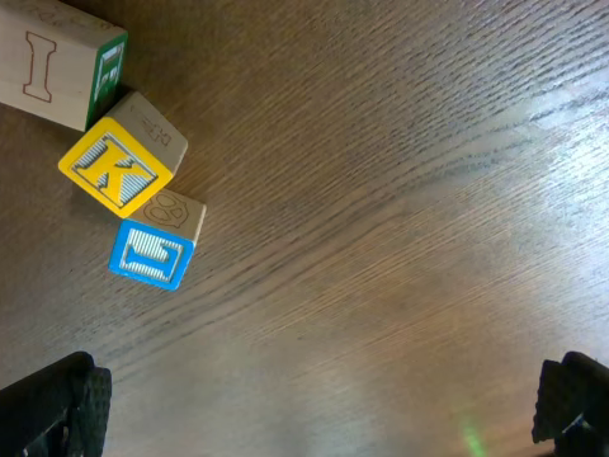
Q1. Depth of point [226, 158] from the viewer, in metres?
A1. I'd say 0.179 m.

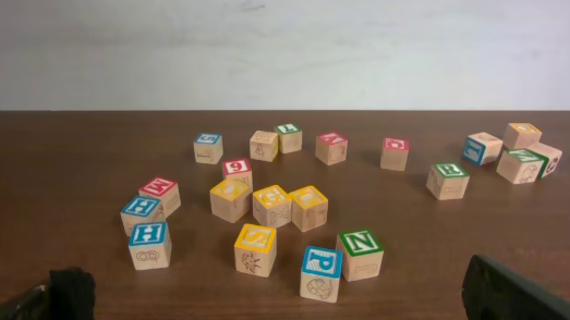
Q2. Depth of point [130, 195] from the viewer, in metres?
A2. I'd say 0.406 m.

